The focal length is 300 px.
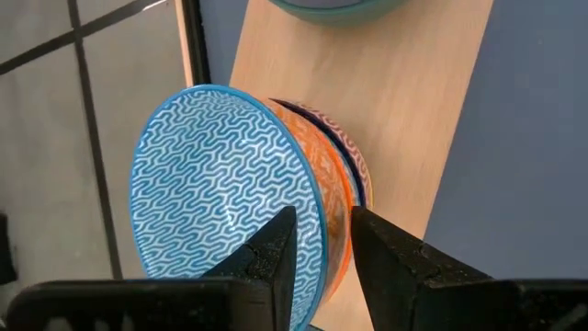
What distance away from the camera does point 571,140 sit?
1.076ft

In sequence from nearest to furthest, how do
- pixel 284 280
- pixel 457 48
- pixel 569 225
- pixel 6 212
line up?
1. pixel 284 280
2. pixel 457 48
3. pixel 569 225
4. pixel 6 212

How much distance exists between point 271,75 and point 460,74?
0.492 feet

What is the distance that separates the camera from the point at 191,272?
16.5 cm

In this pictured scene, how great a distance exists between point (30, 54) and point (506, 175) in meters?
2.36

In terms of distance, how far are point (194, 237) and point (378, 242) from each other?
4.89 inches

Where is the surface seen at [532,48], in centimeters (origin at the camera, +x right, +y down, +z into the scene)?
(27.2, -13.8, 34.0)

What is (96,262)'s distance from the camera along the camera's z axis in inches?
61.76

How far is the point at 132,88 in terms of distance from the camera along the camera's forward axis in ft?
4.94

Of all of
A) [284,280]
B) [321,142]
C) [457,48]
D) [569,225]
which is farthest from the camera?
[569,225]

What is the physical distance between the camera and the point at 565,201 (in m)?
0.33

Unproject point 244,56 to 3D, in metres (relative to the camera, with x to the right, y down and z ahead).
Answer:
(-0.047, -0.101, 0.269)

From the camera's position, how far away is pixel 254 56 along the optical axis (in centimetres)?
26.6

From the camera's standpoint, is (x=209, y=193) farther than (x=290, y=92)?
No

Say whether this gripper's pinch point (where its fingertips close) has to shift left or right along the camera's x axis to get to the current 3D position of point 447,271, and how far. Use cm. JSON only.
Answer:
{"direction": "right", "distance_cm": 2.1}

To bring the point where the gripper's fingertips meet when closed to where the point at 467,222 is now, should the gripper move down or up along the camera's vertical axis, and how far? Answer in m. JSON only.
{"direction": "down", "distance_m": 0.048}

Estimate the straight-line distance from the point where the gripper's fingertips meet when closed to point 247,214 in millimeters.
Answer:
72

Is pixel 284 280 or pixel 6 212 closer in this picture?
pixel 284 280

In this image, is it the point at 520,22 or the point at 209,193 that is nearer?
the point at 209,193

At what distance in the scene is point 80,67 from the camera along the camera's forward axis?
158.3 centimetres

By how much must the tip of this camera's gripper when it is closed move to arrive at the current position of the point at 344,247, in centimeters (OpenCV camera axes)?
(1.1, 1.5, 1.9)

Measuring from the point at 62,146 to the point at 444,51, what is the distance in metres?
2.02

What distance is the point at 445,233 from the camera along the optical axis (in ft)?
1.20

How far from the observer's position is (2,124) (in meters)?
1.82

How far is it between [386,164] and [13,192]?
238.8 centimetres

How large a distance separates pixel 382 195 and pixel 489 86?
23.8 centimetres

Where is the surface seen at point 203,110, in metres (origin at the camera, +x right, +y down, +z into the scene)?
(-0.046, -0.028, 0.147)
